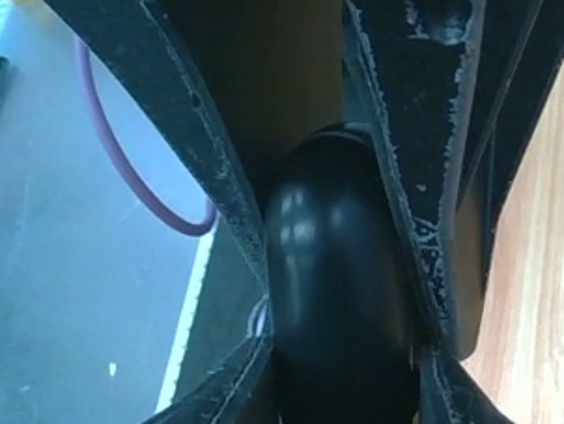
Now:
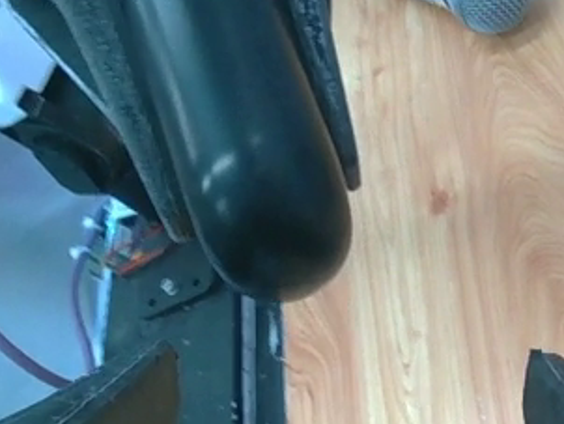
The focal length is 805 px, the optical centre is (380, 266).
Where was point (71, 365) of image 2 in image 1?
[191, 186]
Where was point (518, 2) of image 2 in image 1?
out of view
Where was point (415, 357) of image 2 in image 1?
out of view
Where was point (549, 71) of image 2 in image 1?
out of view
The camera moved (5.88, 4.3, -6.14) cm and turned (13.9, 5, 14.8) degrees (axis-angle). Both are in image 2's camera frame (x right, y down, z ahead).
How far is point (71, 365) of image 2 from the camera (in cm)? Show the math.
Same point in image 1: (191, 186)
Lens distortion: small
With the camera's turn undone = (191, 186) rotated by (-13.9, -5, -14.8) degrees = (123, 443)
Disparity in y = 443 - 365 = 78 px
Pixels from centre = 443 - 266 = 177 px
Depth = (focal length × move down - pixels from centre × move ahead) / disparity = (805 × 4.3 - 177 × (-6.14)) / 78 = (3461.5 - (-1086.78)) / 78 = 4548.28 / 78 = 58.3 cm
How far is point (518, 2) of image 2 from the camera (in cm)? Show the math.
Same point in image 1: out of view, so can't triangulate
Depth ≈ 47.6 cm
